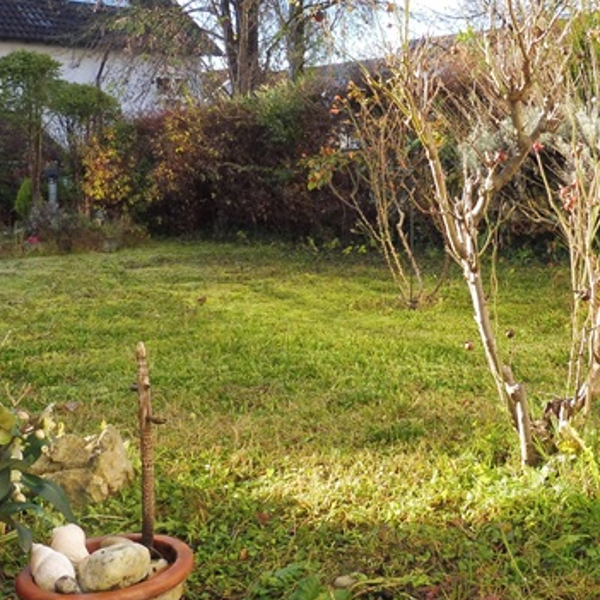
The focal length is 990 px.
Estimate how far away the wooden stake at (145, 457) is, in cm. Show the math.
Edge pixels: (143, 341), (148, 549)
Physical size: about 34.5 cm
Size in pixels = sqrt((148 - 143)^2 + (549 - 341)^2) = 208 px
Distance = focal length * physical size / size in pixels = 990 * 34.5 / 208 = 164.2 cm
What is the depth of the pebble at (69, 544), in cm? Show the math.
Edge pixels: (73, 523), (74, 565)
Physical size: about 6.9 cm
Size in pixels = sqrt((74 - 73)^2 + (565 - 523)^2) = 42 px
Distance = focal length * physical size / size in pixels = 990 * 6.9 / 42 = 162.6 cm
